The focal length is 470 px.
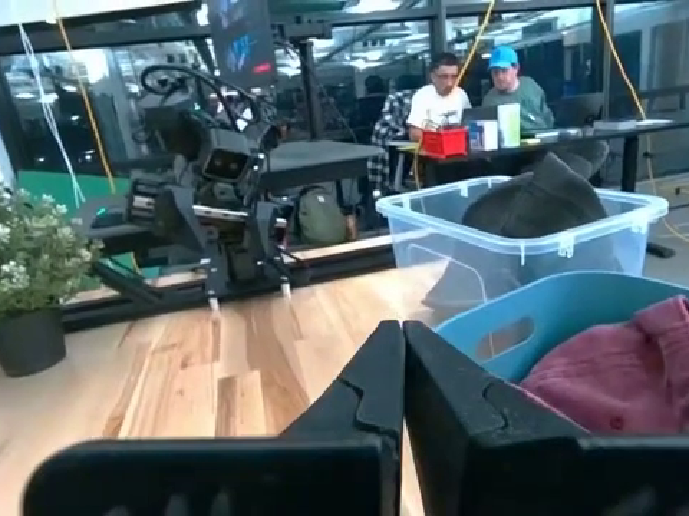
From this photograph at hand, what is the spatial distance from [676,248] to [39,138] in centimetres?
420.9

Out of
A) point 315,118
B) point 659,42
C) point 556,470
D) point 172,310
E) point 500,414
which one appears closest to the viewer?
point 556,470

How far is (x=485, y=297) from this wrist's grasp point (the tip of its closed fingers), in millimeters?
322

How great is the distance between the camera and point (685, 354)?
267 millimetres

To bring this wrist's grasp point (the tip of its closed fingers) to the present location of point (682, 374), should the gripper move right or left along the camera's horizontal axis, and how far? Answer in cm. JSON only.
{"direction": "right", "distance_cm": 18.7}

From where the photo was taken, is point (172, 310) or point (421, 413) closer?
point (421, 413)

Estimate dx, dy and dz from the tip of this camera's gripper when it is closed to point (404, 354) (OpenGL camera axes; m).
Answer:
(-0.004, 0.001, 0.023)

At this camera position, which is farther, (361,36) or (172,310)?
(361,36)

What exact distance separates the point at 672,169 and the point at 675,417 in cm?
498.0

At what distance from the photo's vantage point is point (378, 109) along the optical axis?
356.3 cm

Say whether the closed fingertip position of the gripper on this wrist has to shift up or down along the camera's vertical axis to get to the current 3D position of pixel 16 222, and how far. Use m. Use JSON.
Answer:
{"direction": "up", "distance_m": 0.057}

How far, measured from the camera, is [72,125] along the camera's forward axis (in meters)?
3.14

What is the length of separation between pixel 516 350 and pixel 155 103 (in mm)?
452

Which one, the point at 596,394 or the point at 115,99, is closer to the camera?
the point at 596,394

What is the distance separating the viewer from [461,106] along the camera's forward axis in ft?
9.01

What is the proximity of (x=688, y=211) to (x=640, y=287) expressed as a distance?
4142 mm

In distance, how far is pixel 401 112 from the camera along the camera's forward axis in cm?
338.2

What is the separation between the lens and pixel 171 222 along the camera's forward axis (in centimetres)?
48.7

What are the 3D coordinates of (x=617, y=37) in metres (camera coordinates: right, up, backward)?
(2.291, 1.847, -3.767)

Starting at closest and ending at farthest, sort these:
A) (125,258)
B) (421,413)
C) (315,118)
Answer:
(421,413), (125,258), (315,118)

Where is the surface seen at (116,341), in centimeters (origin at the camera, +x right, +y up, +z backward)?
(-29.7, -11.0, -61.7)

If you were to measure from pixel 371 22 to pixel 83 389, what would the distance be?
3.48m

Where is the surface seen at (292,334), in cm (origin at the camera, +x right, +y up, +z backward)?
(-6.4, -9.4, -57.4)

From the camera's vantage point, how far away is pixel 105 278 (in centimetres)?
64.8

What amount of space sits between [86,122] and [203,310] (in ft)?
10.05

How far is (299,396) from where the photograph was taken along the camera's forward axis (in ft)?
1.47

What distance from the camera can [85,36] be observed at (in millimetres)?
3022
